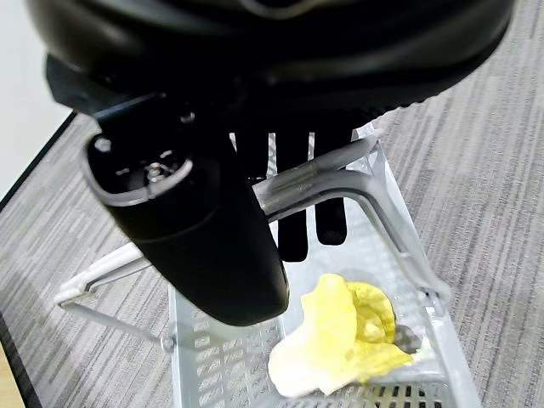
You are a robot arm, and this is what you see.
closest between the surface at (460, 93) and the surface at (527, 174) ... the surface at (527, 174)
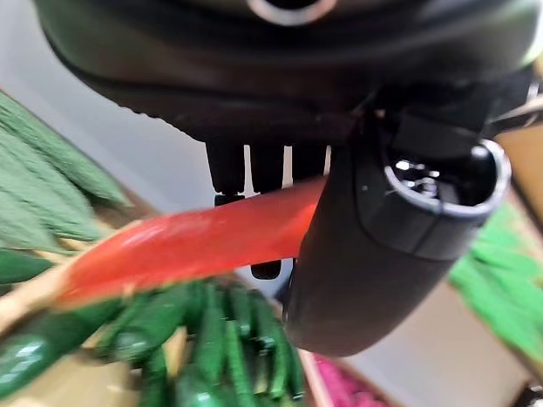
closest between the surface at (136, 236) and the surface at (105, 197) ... the surface at (136, 236)
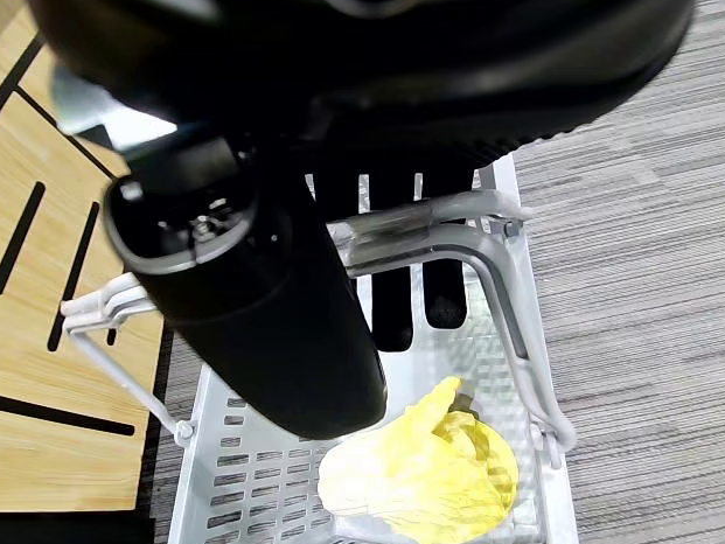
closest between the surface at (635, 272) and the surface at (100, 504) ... the surface at (100, 504)
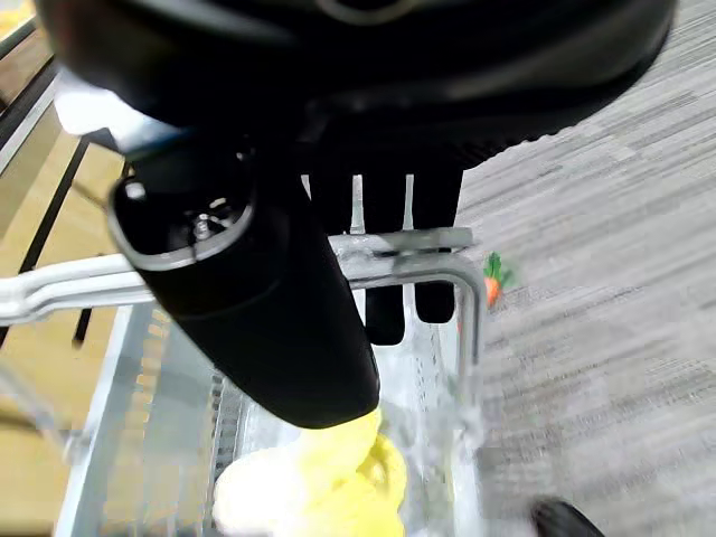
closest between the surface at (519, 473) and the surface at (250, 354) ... the surface at (250, 354)
